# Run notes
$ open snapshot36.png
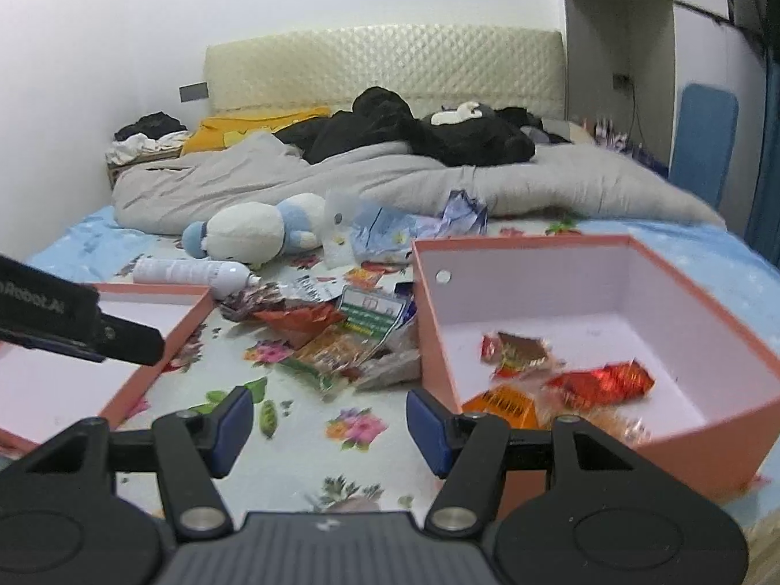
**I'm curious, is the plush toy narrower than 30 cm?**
yes

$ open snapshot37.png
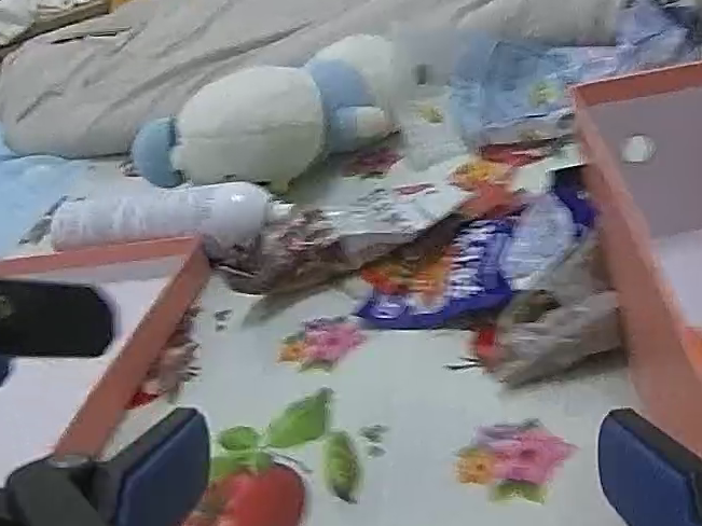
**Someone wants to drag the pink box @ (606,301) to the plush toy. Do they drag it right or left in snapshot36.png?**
left

